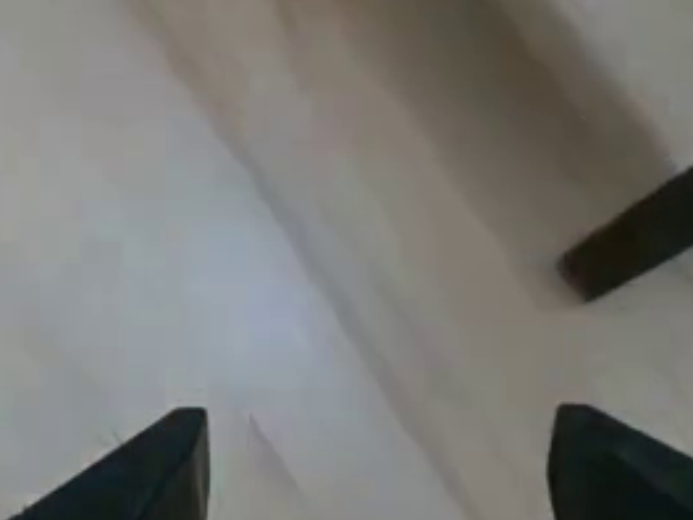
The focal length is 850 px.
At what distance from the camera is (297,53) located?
0.184 m

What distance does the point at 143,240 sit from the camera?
163 mm

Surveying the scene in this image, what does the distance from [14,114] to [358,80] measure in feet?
0.234

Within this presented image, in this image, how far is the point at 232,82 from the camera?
17.8 cm

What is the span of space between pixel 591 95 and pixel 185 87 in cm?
8.0

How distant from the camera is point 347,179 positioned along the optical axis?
0.580 ft

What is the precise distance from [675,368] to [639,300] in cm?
1.6

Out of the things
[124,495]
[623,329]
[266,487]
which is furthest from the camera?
[623,329]

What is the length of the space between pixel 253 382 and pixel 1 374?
1.80 inches

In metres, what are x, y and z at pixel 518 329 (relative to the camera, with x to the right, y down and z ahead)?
(0.035, 0.014, 0.174)

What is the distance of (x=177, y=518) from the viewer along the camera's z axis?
86 millimetres

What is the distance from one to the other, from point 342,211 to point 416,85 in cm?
3.5

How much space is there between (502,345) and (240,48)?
0.271 feet

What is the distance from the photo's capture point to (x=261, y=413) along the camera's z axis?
15.8 cm

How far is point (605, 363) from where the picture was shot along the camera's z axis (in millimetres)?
176

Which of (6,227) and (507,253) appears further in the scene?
(507,253)

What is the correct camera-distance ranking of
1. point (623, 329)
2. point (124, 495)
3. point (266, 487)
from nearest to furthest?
1. point (124, 495)
2. point (266, 487)
3. point (623, 329)

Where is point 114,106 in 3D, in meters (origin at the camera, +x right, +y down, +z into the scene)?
(-0.047, -0.031, 0.171)

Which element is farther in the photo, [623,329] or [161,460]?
[623,329]

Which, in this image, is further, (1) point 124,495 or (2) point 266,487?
(2) point 266,487

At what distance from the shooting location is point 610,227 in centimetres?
16.1

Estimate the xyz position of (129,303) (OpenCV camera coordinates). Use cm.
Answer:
(-4.1, 0.8, 15.9)

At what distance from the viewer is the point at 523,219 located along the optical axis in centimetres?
18.3
